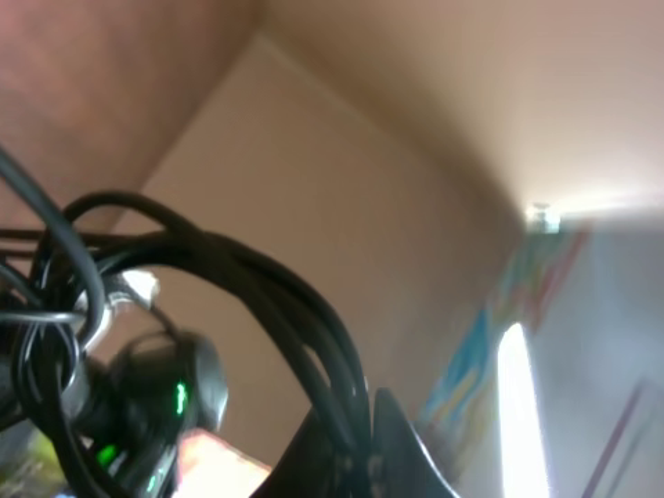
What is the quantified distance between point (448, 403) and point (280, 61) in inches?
88.14

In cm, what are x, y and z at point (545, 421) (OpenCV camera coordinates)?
(125.7, 101.3, 254.2)

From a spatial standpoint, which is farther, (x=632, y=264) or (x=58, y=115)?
(x=632, y=264)

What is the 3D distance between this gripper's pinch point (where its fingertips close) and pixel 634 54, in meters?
0.552

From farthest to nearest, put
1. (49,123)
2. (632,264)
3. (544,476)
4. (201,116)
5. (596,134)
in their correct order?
(632,264) → (544,476) → (201,116) → (596,134) → (49,123)

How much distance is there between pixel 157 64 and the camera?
0.610 meters

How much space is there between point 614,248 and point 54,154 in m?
2.963

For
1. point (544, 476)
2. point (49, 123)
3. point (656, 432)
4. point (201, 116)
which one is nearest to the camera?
point (49, 123)

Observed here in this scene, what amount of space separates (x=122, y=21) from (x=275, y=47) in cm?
52.2

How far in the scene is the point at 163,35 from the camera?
22.76 inches

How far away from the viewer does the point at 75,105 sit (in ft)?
1.638

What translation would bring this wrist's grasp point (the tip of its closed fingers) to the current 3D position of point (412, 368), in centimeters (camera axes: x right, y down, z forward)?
(18.4, 24.5, 93.9)

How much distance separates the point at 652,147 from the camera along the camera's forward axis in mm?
575

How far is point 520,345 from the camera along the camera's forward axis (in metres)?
2.402

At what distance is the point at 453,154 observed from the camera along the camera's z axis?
0.929 metres

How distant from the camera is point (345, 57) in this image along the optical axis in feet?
2.739

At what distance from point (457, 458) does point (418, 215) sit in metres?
2.124

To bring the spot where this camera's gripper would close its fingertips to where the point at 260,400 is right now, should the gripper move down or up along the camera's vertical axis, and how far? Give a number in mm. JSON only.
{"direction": "down", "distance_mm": 288}

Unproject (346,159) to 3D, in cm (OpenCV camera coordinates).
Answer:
(3.3, -19.6, 98.7)

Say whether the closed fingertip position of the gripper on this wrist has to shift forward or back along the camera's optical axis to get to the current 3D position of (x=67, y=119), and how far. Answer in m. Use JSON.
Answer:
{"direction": "forward", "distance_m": 0.406}

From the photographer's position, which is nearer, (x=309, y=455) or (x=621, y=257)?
(x=309, y=455)

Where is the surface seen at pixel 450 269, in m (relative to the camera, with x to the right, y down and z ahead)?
(0.279, 0.047, 1.040)

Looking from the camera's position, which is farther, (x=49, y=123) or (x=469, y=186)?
(x=469, y=186)

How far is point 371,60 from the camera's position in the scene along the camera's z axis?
78.9 cm

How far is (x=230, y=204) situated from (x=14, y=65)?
0.576 meters

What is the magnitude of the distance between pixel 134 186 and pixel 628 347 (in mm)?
2625

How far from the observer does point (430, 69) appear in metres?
0.712
